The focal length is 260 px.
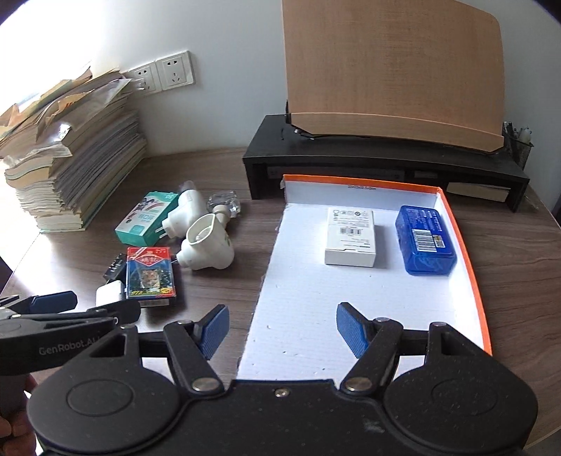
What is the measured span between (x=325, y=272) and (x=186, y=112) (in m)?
0.49

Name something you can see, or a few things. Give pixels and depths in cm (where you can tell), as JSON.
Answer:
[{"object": "blue box", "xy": [424, 239], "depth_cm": 27.6}, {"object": "tall wooden board", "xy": [393, 70], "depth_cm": 31.1}, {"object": "white box", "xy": [351, 235], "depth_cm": 29.9}, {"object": "black monitor stand", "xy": [351, 168], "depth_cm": 35.6}, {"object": "dark wooden table", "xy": [508, 267]}]

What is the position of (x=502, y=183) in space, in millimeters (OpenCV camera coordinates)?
(390, -111, 329)

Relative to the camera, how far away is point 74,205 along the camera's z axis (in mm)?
381

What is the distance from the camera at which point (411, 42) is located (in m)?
0.28

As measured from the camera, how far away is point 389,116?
342 mm

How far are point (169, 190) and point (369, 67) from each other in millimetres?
418

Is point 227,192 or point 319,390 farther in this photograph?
point 227,192

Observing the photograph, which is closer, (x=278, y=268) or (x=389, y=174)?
(x=278, y=268)

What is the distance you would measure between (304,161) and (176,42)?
41.6 centimetres

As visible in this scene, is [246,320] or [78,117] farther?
[78,117]

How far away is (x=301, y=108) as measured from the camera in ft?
1.21

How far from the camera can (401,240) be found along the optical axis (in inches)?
11.99

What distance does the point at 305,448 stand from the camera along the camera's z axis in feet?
0.13

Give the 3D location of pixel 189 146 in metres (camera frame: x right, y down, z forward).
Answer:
(-0.228, -0.249, 0.590)

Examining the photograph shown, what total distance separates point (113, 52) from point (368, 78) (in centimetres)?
59.0

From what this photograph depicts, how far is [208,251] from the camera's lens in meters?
0.28

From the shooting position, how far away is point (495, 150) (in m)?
0.32
